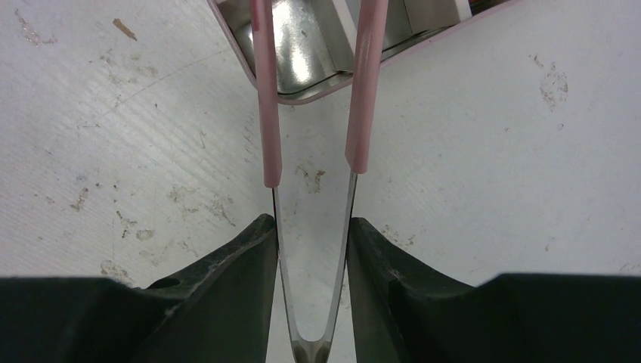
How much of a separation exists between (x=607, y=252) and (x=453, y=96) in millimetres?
190

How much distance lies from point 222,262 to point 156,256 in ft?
0.453

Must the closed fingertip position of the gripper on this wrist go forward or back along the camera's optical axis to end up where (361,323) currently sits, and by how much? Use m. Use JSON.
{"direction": "back", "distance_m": 0.051}

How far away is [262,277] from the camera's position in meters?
0.104

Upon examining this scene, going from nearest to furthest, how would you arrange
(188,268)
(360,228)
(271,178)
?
(188,268), (360,228), (271,178)

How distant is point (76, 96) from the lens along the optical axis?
0.546ft

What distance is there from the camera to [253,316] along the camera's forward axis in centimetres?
9.0

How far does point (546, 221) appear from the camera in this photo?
9.28 inches

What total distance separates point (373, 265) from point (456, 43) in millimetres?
156

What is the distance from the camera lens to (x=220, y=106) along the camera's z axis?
0.178 metres

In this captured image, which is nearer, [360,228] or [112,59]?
[360,228]

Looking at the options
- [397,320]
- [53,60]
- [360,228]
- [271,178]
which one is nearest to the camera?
[397,320]

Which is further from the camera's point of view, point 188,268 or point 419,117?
point 419,117

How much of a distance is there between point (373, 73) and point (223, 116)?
9.2cm

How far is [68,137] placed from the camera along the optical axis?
0.565 feet

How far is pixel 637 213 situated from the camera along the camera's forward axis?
24.5 centimetres

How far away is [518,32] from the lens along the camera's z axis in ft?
0.620

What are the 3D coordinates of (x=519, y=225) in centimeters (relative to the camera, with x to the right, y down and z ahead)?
(14.4, 3.2, 23.3)

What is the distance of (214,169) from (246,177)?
19 millimetres

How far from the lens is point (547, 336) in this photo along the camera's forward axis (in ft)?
0.099

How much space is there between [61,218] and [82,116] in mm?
62

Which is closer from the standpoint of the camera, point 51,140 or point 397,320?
point 397,320

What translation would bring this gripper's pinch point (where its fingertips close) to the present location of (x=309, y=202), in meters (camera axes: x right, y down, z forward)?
(-0.002, -0.005, 0.055)

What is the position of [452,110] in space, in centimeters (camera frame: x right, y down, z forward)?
(8.1, -4.3, 19.8)

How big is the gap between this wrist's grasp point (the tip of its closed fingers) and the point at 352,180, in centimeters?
5.7

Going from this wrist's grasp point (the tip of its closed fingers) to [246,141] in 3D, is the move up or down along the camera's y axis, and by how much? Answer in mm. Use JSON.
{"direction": "up", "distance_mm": 41}

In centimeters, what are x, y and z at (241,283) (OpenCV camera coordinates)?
(-1.8, 2.4, 7.7)
